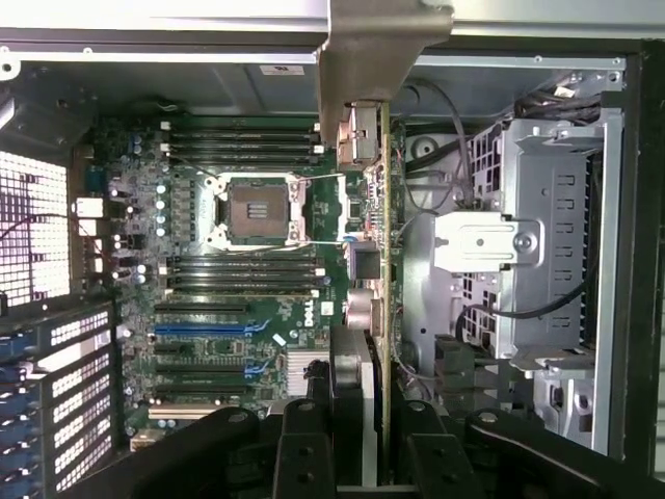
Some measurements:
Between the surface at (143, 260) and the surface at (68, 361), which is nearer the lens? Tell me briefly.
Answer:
Should be the surface at (68, 361).
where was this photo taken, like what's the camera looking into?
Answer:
it's looking down into an open metal computer case.
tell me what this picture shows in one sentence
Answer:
a black gripper is holding a circuit board upright on its edge above the green board and metal bays inside an opened desktop computer.
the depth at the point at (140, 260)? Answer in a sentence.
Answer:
The depth is 402 mm.
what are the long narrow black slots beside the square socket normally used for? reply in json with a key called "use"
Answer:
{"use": "holding memory modules (ram)"}
